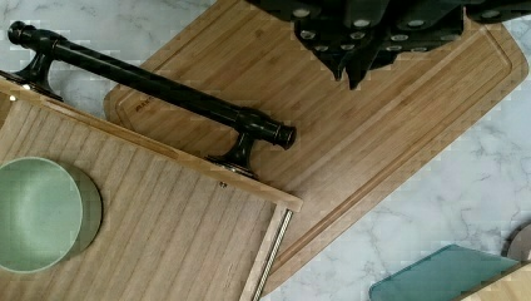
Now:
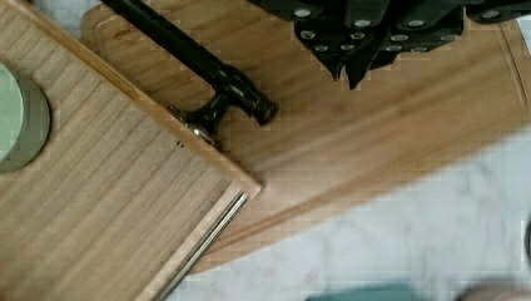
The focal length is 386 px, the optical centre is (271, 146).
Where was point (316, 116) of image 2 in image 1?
[327, 125]
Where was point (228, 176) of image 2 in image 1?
[273, 198]
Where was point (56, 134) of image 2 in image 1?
[109, 209]
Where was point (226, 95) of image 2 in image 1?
[248, 133]
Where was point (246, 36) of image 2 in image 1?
[246, 76]
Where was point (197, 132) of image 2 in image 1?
[234, 170]
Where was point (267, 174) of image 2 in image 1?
[302, 189]
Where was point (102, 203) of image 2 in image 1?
[166, 258]
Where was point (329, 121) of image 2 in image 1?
[341, 126]
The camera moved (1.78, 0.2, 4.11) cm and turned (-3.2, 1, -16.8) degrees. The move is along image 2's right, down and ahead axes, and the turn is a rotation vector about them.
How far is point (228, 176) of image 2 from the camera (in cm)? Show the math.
Same point in image 1: (273, 198)
Lens distortion: small
Corrected for the turn = (273, 198) rotated by (3.2, -1, 16.8) degrees = (254, 174)
Disparity in x = 254 - 228 = 26 px
Pixels from centre = 254 - 271 = -17 px
Depth = (focal length × move right - pixels from centre × move ahead) / disparity = (386 × 1.78 - (-17) × 4.11) / 26 = (687.08 - (-69.87)) / 26 = 756.95 / 26 = 29.1 cm
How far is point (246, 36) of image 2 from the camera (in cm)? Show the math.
Same point in image 1: (246, 76)
Lens distortion: small
Corrected for the turn = (246, 76) rotated by (3.2, -1, 16.8) degrees = (264, 48)
Disparity in x = 264 - 246 = 18 px
Pixels from centre = 264 - 271 = -7 px
Depth = (focal length × move right - pixels from centre × move ahead) / disparity = (386 × 1.78 - (-7) × 4.11) / 18 = (687.08 - (-28.77)) / 18 = 715.85 / 18 = 39.8 cm
